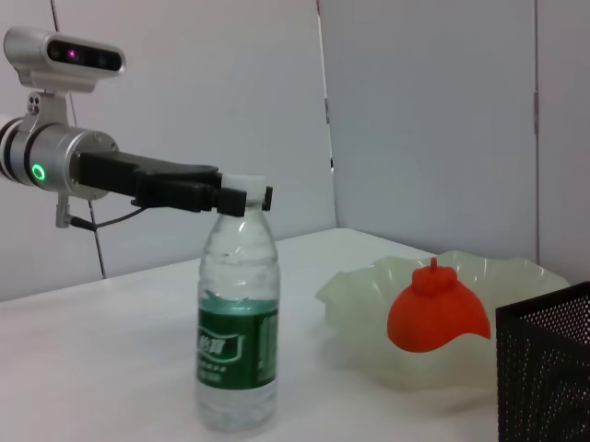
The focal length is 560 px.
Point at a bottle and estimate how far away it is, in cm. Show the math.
Location: (241, 275)
Edge pixels: (199, 302), (278, 305)
Span in pixels = sqrt((278 - 199)**2 + (305 - 302)**2) = 79 px
Real span ~ 5.6 cm
Distance = focal length * real span / span in pixels = 560 * 5.6 / 79 = 39.7 cm
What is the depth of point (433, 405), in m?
0.417
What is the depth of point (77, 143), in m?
0.422
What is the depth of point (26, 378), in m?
0.526
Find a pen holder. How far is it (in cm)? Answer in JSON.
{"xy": [544, 331], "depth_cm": 27.6}
